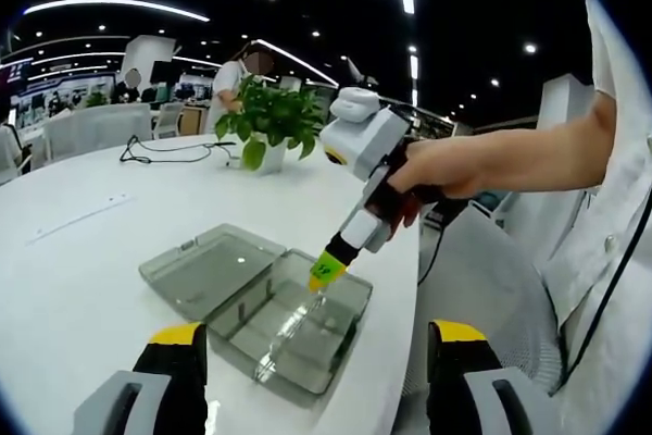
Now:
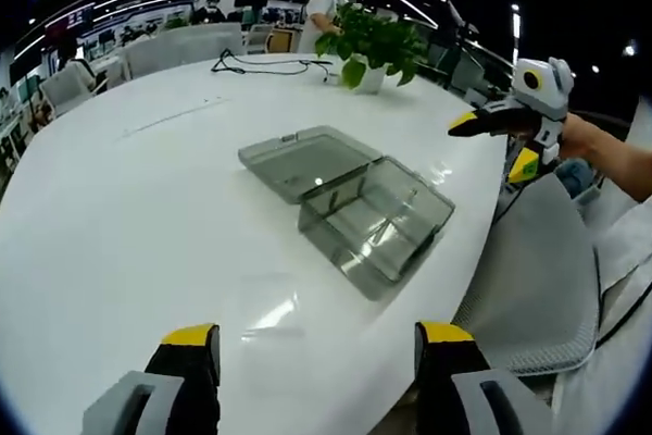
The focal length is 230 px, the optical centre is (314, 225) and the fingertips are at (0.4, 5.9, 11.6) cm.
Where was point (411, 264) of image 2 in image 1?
[340, 361]
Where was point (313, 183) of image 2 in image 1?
[218, 300]
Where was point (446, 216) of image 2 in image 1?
[365, 300]
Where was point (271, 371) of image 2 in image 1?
out of view
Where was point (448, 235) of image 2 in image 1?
[371, 317]
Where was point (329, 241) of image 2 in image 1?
[245, 363]
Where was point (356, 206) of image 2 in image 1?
[268, 310]
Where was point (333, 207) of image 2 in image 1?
[243, 318]
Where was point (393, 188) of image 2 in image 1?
[305, 281]
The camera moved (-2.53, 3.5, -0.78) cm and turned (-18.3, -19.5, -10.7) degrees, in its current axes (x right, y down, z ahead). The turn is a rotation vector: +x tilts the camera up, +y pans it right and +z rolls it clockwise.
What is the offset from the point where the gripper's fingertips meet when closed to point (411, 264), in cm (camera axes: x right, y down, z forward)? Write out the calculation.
Match in image 1: (340, 361)
Lens distortion: too large to triangulate
Estimated depth ≈ 19.5 cm
Right of the camera ≈ 8.9 cm
Down from the camera ≈ 3.6 cm
Offset = (right, down, depth) − fingertips = (8.9, 3.6, 19.5) − (0.4, 5.9, 11.6) = (8.5, -2.3, 7.9) cm
Between the fingers? no
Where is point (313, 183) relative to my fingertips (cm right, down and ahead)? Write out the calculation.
Match in image 1: (218, 300)
Lens distortion: too large to triangulate
Estimated depth ≈ 25.3 cm
Right of the camera ≈ -0.1 cm
Down from the camera ≈ -4.8 cm
Offset = (right, down, depth) − fingertips = (-0.1, -4.8, 25.3) − (0.4, 5.9, 11.6) = (-0.5, -10.7, 13.7) cm
Between the fingers? no
